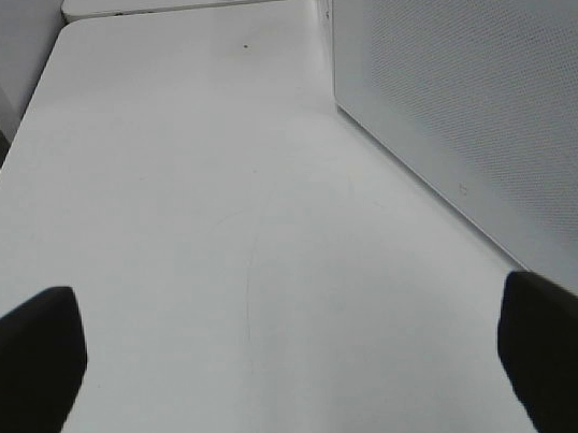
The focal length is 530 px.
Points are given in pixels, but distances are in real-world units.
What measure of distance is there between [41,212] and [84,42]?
0.283m

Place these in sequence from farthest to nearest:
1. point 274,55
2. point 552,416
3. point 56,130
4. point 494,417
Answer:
point 274,55
point 56,130
point 494,417
point 552,416

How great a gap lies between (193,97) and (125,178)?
12.8 cm

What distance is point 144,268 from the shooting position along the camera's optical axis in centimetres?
44.0

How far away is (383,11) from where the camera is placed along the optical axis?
1.321 ft

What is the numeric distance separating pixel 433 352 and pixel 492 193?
122 mm

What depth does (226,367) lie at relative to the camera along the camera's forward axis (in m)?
0.377

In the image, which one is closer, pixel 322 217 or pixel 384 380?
pixel 384 380

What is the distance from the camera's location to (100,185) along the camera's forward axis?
50.6 centimetres

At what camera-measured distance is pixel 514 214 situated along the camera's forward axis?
0.378 m

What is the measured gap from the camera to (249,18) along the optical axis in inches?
26.32

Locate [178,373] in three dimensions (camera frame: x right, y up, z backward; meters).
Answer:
(-0.077, -0.110, -0.379)

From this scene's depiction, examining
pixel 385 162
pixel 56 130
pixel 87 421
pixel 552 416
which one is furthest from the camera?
pixel 56 130

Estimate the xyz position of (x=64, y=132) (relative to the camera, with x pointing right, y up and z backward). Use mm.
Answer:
(-236, 89, -562)

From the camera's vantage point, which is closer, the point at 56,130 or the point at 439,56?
the point at 439,56

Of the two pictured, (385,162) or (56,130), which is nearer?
(385,162)

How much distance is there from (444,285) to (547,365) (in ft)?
1.003

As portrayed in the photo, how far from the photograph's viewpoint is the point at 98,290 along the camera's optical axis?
16.94 inches

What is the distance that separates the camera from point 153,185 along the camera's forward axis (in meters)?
0.499

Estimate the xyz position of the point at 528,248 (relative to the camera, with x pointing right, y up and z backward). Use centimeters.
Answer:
(17.2, -2.3, -38.4)

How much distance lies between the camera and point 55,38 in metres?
0.699

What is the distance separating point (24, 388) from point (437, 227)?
378mm

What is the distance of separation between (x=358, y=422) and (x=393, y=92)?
0.842 feet
